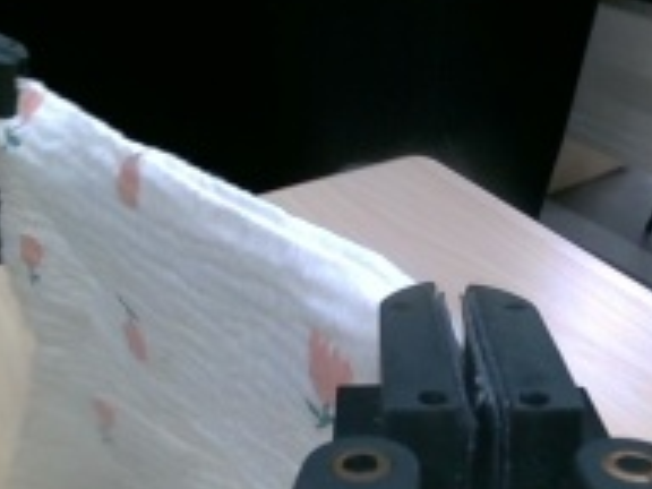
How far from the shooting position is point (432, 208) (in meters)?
0.72

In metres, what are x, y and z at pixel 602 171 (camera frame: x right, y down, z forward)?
(0.865, -0.228, 2.262)

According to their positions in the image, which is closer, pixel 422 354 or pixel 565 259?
pixel 422 354

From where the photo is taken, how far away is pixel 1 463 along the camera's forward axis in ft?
1.48

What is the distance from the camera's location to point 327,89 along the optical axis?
127.0cm

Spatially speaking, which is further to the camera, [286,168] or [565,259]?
[286,168]

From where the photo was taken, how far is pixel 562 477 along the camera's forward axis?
7.0 cm

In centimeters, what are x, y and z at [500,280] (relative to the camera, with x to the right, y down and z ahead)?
(14.8, 3.0, 61.4)

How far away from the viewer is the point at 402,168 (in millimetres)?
802

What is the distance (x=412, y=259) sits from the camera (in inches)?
25.32

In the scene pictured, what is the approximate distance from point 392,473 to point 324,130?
1256mm

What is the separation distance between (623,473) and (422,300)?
0.132 ft

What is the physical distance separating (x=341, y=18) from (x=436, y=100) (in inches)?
9.56

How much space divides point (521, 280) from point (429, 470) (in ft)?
1.84

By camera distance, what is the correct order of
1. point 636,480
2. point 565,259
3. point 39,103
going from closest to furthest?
point 636,480 < point 39,103 < point 565,259

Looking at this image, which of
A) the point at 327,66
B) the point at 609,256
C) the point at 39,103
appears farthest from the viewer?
the point at 609,256

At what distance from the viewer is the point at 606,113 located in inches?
68.47

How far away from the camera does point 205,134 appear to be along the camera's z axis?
4.056 ft

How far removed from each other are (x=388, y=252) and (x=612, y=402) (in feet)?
0.79

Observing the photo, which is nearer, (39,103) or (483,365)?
(483,365)

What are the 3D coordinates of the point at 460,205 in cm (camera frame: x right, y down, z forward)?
(13.4, -3.8, 72.9)

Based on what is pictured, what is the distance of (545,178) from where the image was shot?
1553 mm

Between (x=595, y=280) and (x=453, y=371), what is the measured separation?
1.879 ft
